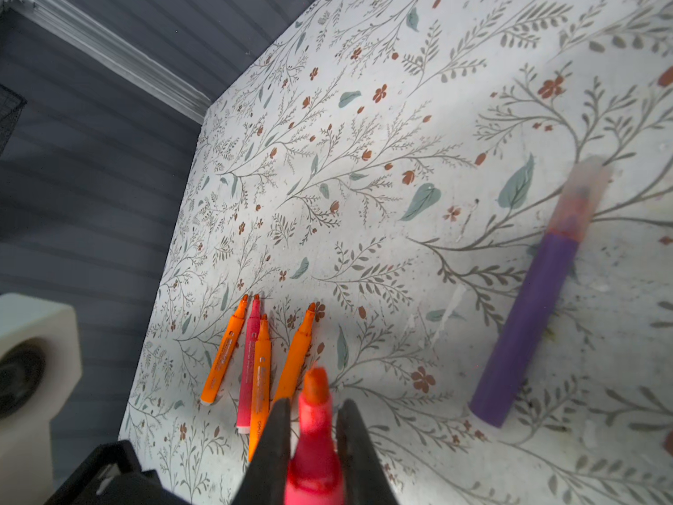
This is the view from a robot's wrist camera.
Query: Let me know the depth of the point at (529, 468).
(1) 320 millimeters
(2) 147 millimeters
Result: (2) 147 millimeters
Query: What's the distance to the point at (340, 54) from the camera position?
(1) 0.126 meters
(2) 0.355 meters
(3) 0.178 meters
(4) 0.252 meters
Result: (2) 0.355 meters
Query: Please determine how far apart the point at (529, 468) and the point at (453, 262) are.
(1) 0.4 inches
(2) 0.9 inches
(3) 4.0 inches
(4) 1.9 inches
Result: (3) 4.0 inches
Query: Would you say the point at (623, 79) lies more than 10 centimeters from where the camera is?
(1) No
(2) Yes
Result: (2) Yes
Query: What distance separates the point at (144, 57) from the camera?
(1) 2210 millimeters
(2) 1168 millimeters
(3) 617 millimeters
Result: (3) 617 millimeters
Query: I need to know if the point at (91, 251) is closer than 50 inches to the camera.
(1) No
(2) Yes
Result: (2) Yes
